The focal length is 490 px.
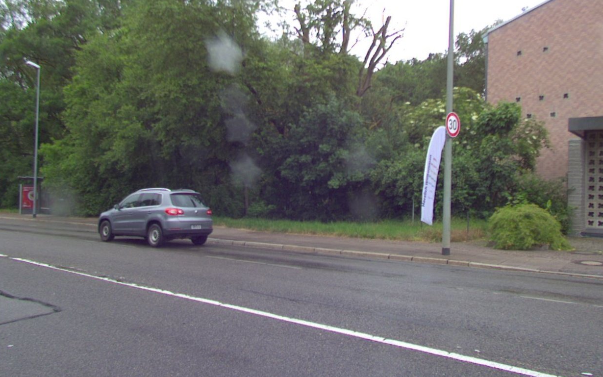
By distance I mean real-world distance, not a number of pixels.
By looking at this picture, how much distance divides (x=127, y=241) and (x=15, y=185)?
112 feet

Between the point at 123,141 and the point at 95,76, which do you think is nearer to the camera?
the point at 123,141

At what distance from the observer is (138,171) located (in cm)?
2925

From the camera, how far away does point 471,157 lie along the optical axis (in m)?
18.5

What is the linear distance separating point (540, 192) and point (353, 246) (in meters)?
7.77

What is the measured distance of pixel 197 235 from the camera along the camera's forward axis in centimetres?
1310

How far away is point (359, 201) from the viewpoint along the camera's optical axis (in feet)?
72.4

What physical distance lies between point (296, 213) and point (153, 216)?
32.1 feet

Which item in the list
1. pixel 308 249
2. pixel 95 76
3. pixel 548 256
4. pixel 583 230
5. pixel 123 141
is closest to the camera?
pixel 548 256

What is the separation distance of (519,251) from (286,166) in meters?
10.4

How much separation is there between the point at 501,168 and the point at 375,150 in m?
4.85

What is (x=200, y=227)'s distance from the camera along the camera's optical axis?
13.2 metres

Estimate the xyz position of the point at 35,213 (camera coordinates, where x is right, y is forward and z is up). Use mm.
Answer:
(-21405, 38763, -1906)

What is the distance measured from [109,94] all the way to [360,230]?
65.6 ft

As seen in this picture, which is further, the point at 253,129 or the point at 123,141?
the point at 123,141

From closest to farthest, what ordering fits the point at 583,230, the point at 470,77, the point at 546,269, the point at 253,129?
1. the point at 546,269
2. the point at 583,230
3. the point at 253,129
4. the point at 470,77

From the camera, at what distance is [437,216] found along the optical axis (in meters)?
17.8

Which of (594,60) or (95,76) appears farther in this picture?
(95,76)

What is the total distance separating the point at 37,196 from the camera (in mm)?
38974

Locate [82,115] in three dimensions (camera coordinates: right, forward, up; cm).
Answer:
(-1411, 3109, 454)

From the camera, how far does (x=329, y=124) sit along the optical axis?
765 inches

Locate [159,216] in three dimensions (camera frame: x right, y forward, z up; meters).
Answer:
(-4.02, 13.71, -0.77)

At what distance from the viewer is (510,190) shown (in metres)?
18.0
